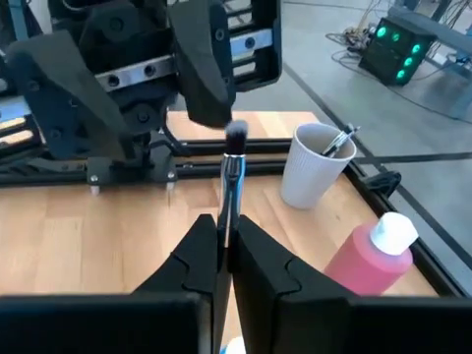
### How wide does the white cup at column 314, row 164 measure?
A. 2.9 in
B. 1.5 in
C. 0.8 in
A

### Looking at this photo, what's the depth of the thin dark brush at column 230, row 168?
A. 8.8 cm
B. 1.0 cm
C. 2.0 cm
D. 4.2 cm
A

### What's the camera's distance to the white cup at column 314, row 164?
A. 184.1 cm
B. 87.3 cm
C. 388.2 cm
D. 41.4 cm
D

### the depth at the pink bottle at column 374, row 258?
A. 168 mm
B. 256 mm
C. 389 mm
B

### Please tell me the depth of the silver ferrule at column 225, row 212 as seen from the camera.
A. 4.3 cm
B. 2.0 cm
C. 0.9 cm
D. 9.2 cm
D

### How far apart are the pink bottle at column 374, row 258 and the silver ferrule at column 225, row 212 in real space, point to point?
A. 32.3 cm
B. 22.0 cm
B

